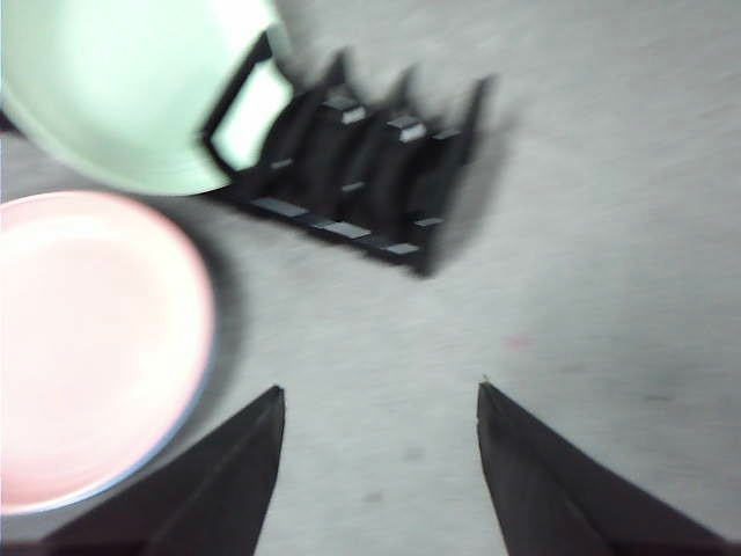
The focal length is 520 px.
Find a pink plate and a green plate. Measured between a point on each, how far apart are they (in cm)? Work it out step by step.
Pink plate: at (107, 298), depth ≈ 35.9 cm
Green plate: at (114, 81), depth ≈ 34.0 cm
Offset across the image ≈ 14.2 cm
Depth offset = 35.9 − 34.0 = 1.9 cm
Straight-line distance = √(offset across the image² + depth offset²) = √(14.2² + 1.9²) = 14.3 cm
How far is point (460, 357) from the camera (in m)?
0.337
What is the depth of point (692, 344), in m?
0.335
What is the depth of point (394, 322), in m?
0.348
